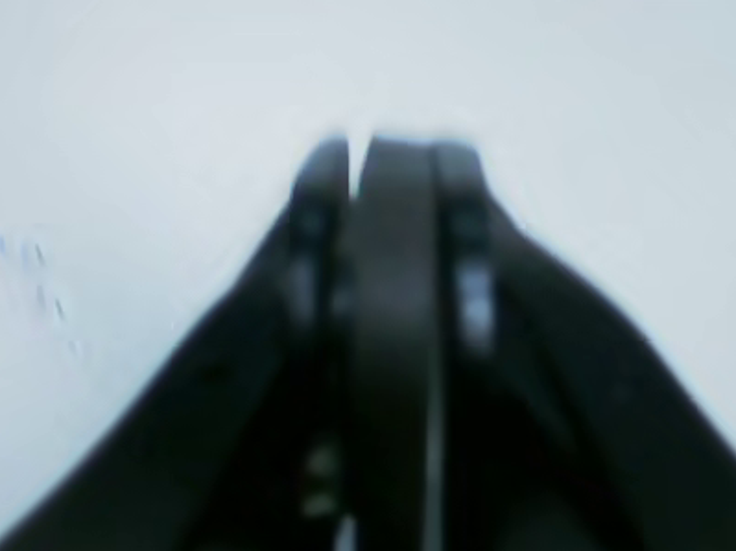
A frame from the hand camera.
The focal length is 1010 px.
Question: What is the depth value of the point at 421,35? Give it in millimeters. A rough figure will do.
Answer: Approximately 240 millimeters

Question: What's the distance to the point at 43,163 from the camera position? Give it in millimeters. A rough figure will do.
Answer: Approximately 226 millimeters

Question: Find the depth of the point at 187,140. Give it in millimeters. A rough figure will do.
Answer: Approximately 230 millimeters

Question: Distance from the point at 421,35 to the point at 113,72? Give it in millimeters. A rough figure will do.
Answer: Approximately 71 millimeters

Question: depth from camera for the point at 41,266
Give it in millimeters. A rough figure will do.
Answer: Approximately 221 millimeters

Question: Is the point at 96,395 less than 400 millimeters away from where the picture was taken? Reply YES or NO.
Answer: YES

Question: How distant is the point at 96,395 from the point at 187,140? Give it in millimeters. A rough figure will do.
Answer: Approximately 60 millimeters

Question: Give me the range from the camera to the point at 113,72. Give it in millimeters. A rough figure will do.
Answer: Approximately 231 millimeters

